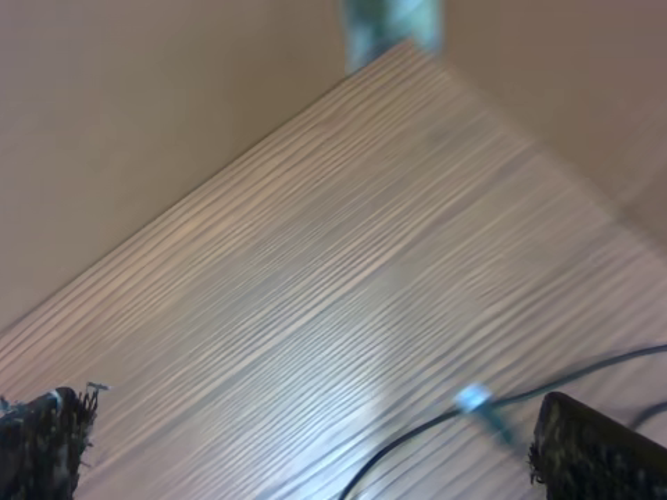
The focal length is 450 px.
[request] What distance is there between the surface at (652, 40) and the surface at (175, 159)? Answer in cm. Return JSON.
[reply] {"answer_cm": 34.0}
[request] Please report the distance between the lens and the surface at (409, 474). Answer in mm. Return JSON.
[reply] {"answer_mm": 318}
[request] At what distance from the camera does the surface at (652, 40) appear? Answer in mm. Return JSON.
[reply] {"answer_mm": 247}
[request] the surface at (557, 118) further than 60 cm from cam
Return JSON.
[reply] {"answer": false}
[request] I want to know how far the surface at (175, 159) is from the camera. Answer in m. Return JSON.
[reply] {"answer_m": 0.385}
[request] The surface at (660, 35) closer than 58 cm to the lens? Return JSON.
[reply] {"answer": true}
